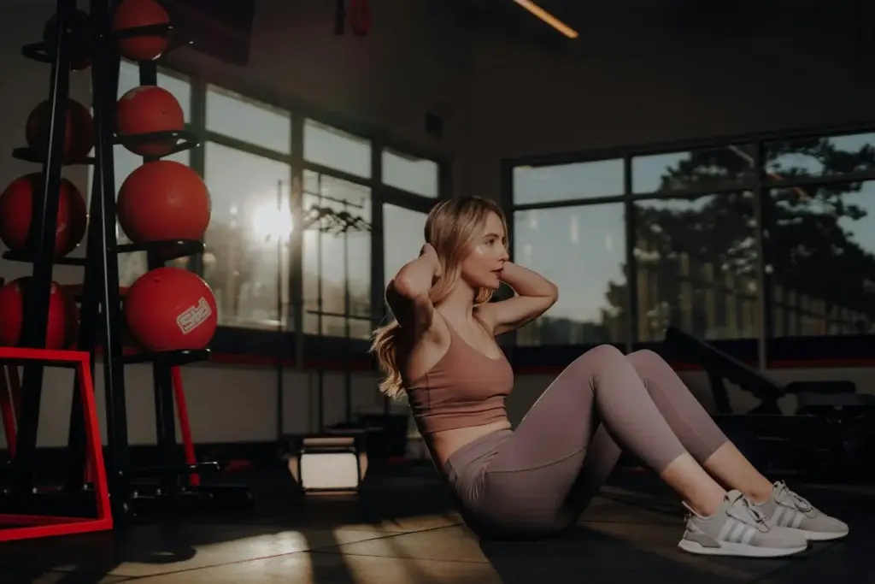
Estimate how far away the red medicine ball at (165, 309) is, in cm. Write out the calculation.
Opposite edges: (123, 309), (217, 309)
Physical size: about 31.6 cm
Apparent size = 217 - 123 = 94 px
Focal length: about 1060 px
Distance from the camera = focal length * physical size / apparent size = 1060 * 31.6 / 94 = 356.3 cm
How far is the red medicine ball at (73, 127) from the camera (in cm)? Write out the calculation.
Opposite edges: (25, 131), (94, 131)
Physical size: about 25.5 cm
Apparent size = 94 - 25 = 69 px
Distance from the camera = focal length * physical size / apparent size = 1060 * 25.5 / 69 = 391.7 cm
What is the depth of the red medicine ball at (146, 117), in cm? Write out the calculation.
Opposite edges: (150, 85), (150, 156)
Physical size: about 25.3 cm
Apparent size = 156 - 85 = 71 px
Distance from the camera = focal length * physical size / apparent size = 1060 * 25.3 / 71 = 377.7 cm
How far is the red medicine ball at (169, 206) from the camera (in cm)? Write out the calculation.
Opposite edges: (117, 201), (210, 201)
Physical size: about 32.0 cm
Apparent size = 210 - 117 = 93 px
Distance from the camera = focal length * physical size / apparent size = 1060 * 32.0 / 93 = 364.7 cm
